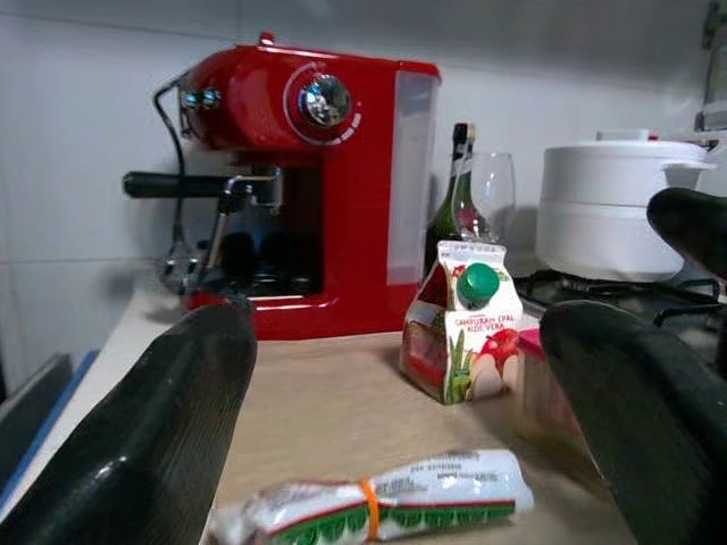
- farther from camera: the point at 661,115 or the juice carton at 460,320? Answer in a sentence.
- The point at 661,115 is further.
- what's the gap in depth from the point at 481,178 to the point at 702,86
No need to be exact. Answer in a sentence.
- The point at 702,86 is farther by 32 cm.
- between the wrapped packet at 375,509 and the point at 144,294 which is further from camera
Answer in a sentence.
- I'd go with the point at 144,294.
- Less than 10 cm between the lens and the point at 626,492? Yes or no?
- Yes.
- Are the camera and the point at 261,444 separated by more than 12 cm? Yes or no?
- Yes.
